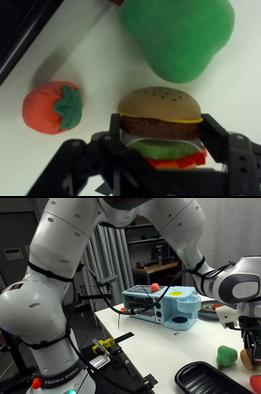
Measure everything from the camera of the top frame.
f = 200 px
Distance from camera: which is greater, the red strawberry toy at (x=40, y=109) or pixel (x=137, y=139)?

The more distant is the red strawberry toy at (x=40, y=109).

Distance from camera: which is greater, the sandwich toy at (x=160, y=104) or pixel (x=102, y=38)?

The more distant is pixel (x=102, y=38).

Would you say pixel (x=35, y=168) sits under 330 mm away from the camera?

Yep.

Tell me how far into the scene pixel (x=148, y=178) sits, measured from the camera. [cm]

It's roughly 8.1 cm from the lens.

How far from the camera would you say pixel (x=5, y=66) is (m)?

0.159 m, roughly.

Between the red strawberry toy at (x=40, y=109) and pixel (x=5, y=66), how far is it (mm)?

About 45 mm apart.

